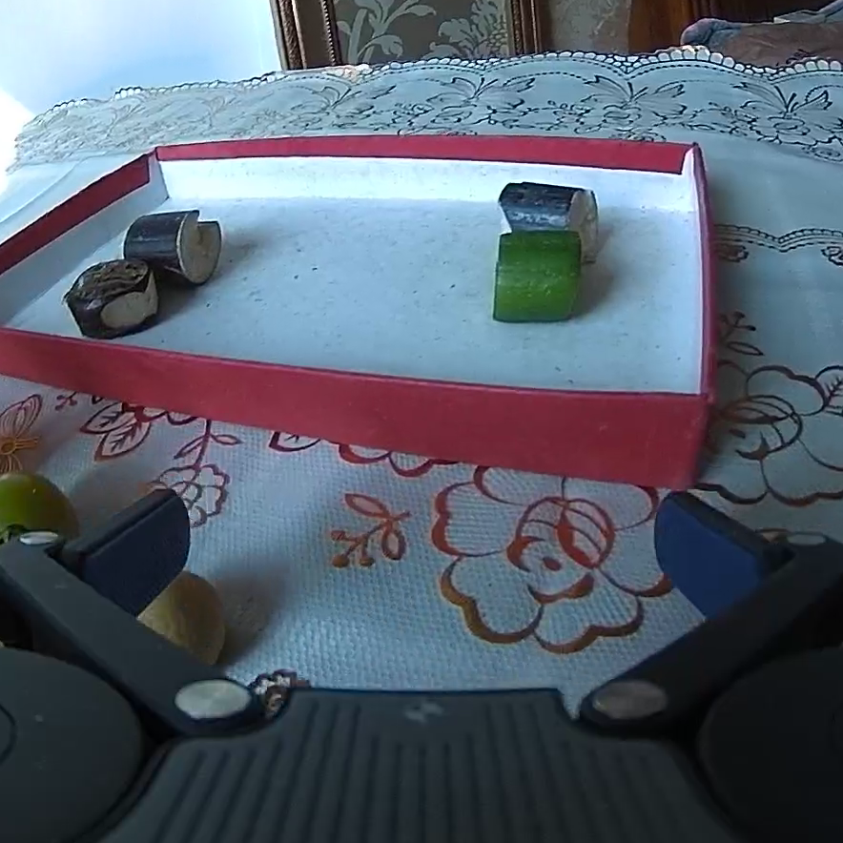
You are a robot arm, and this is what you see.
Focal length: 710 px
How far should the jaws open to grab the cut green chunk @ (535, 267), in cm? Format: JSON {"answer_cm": 2.9}
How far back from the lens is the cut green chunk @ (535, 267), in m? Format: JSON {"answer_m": 0.240}
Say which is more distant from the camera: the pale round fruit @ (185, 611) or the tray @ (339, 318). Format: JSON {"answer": "tray"}
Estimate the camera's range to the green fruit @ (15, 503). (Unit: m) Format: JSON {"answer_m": 0.168}
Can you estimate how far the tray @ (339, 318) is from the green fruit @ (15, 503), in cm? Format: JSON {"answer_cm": 14.4}
